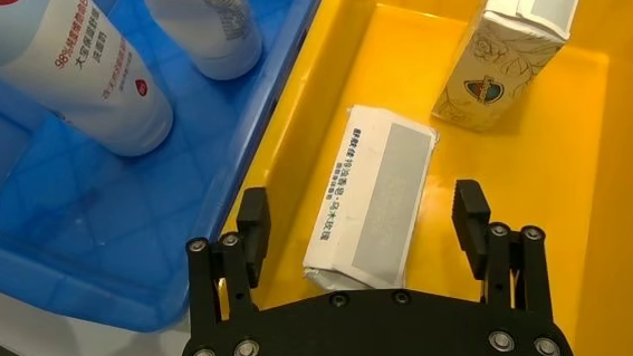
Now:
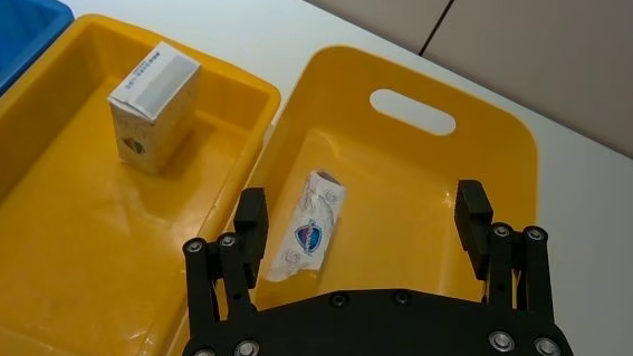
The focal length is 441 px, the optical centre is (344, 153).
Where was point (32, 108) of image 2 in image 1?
[331, 60]
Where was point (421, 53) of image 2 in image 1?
out of view
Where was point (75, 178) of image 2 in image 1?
hidden
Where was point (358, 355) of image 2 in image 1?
on the gripper
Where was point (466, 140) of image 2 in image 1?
out of view
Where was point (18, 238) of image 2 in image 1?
hidden
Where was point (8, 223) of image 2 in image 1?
hidden
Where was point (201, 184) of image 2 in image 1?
[551, 137]
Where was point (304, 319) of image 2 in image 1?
on the gripper
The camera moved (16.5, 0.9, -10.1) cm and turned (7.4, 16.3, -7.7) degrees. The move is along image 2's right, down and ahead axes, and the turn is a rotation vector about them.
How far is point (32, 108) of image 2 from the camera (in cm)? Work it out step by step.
In image 1: (331, 60)
Lens distortion: small
Without the rotation = (331, 60) rotated by (-7.4, -16.3, 7.7) degrees = (212, 106)
Shift in x = 212 - 32 = 180 px
Pixels from centre = 212 - 344 = -132 px
Depth = (focal length × move right - pixels from centre × move ahead) / shift = (441 × 16.5 - (-132) × (-10.1)) / 180 = (7276.5 - 1333.2) / 180 = 5943.3 / 180 = 33.0 cm
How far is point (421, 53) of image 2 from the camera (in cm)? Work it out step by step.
In image 1: out of view, so can't triangulate
Depth ≈ 52.1 cm
